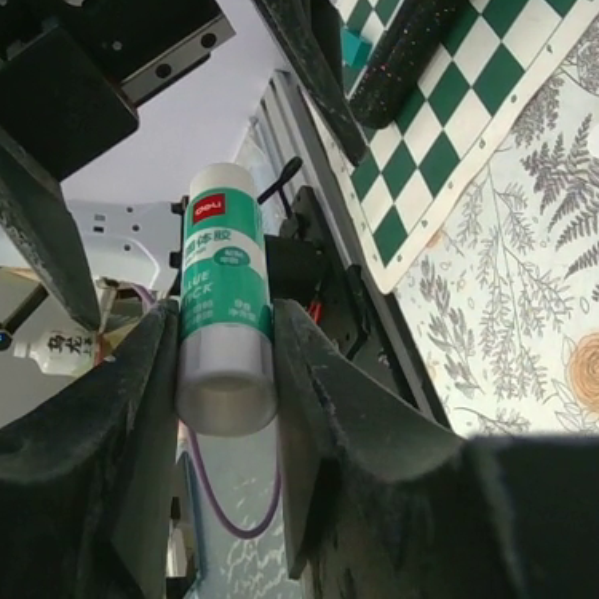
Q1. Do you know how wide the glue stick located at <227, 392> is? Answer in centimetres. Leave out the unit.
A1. 1.7

